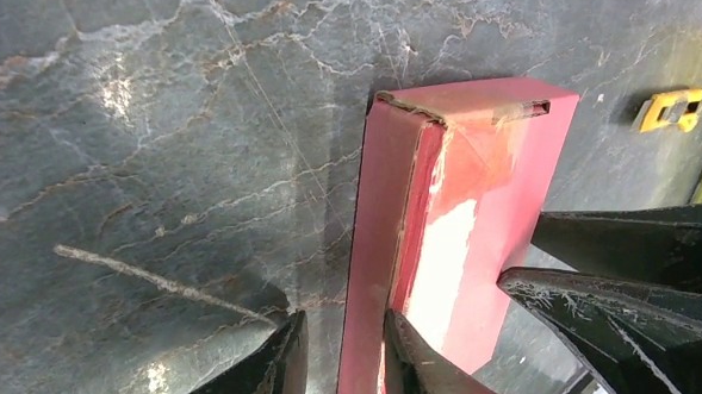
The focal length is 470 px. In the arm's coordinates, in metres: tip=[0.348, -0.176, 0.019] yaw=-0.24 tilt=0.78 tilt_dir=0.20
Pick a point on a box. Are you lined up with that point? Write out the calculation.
Box: at (460, 156)
Where the gripper would land if lowered straight down: (317, 304)
Gap right in the image ≈ 0.027 m
Gap up in the image ≈ 0.053 m
Image right, in the arm's axes = (cos(yaw), sin(yaw)) = (cos(-0.24), sin(-0.24)) = (0.971, -0.238)
Image up, in the arm's axes = (-sin(yaw), cos(yaw)) = (0.238, 0.971)
Move = gap right · image right + gap up · image up = 0.027 · (0.971, -0.238) + 0.053 · (0.238, 0.971) = (0.039, 0.045) m
New position = tip + move = (0.348, -0.176) + (0.039, 0.045) = (0.387, -0.131) m
Distance to move = √(0.039² + 0.045²) = 0.060 m
Lined up (within 0.02 m)? 0.060 ≥ 0.02, so no
